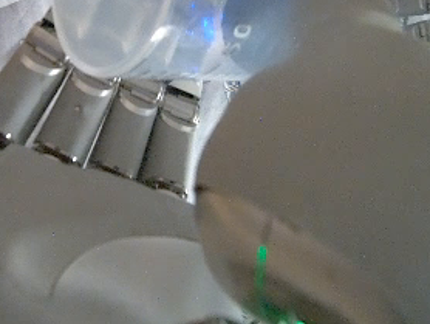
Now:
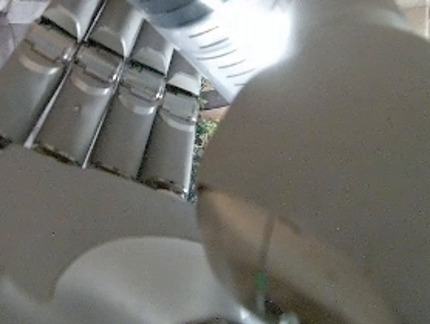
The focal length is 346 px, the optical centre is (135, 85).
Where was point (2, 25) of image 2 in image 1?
out of view
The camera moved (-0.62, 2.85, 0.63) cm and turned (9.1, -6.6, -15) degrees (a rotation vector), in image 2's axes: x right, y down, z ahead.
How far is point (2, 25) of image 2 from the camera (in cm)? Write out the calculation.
In image 1: out of view, so can't triangulate
Estimated depth ≈ 55.1 cm
